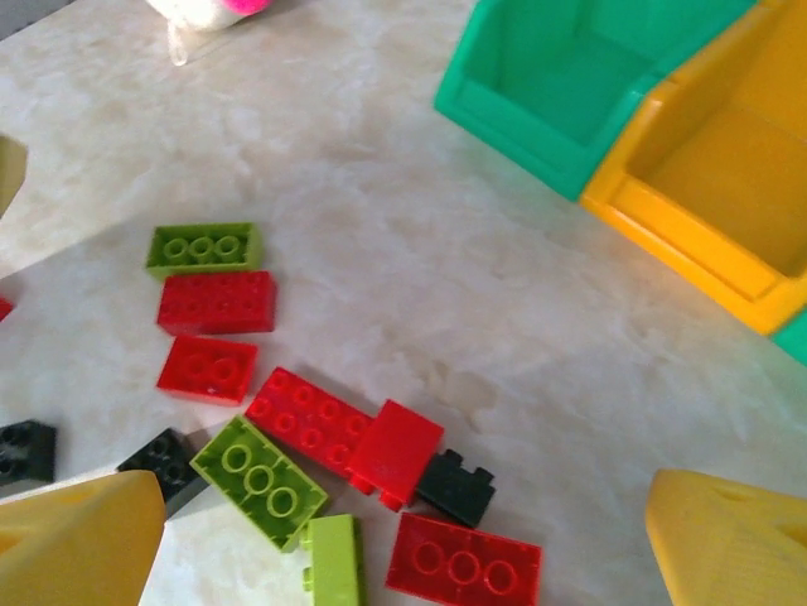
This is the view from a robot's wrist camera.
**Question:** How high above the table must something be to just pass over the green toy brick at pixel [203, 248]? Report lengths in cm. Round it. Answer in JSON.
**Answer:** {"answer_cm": 2}

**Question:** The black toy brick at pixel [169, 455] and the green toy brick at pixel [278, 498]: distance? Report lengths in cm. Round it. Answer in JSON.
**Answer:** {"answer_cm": 6}

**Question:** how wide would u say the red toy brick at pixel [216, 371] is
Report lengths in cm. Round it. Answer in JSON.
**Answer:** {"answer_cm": 3}

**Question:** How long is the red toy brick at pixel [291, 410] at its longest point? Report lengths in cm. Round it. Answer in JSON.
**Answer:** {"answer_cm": 6}

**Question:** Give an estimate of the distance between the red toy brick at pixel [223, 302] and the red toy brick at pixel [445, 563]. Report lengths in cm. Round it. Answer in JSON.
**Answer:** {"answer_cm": 18}

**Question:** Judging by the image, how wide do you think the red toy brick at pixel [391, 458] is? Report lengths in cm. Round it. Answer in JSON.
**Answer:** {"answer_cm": 3}

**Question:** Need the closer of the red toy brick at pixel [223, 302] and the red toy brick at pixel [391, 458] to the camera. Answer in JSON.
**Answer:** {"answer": "red toy brick at pixel [391, 458]"}

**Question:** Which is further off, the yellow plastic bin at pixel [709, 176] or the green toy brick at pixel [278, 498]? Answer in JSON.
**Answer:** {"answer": "yellow plastic bin"}

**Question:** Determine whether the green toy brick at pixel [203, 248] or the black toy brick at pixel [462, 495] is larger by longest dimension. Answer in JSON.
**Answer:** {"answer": "green toy brick"}

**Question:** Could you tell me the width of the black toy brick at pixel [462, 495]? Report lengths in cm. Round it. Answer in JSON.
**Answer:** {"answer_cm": 2}

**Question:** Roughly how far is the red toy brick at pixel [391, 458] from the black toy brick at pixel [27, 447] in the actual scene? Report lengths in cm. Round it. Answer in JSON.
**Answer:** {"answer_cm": 19}

